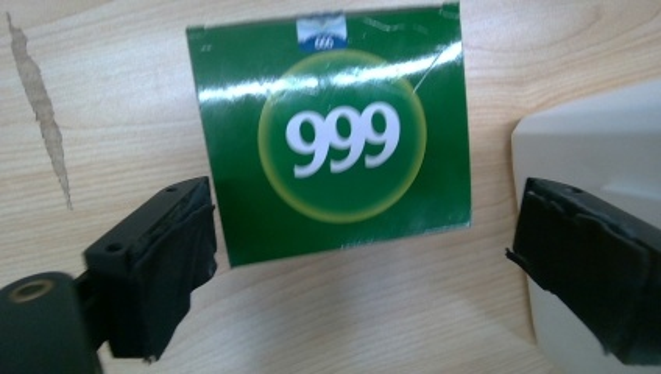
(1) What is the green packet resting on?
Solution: The green packet is resting on a pale wood-grain surface.
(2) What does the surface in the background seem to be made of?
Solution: Wood or wood-effect laminate
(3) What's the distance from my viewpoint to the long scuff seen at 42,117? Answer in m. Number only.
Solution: 0.164
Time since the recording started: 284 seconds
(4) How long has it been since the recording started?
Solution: 284 seconds
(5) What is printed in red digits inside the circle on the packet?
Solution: The digits inside the circle are white, not red, and they read 999.
